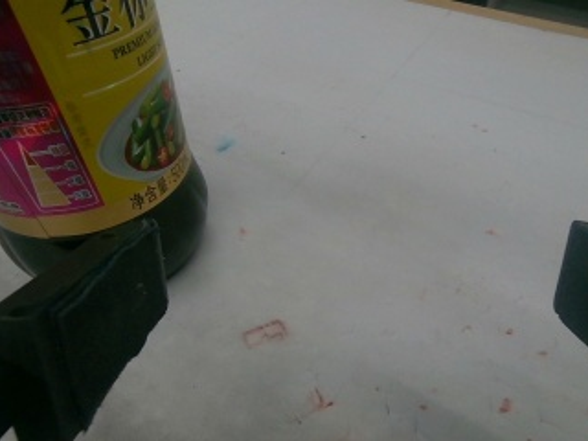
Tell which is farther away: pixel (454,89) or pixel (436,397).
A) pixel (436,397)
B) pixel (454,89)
B
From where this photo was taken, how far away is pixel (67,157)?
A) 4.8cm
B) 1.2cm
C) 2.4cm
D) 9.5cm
D
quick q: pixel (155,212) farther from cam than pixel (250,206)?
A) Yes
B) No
B
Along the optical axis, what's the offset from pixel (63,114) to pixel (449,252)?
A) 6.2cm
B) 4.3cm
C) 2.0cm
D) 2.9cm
A
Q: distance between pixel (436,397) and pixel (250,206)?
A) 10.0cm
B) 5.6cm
A
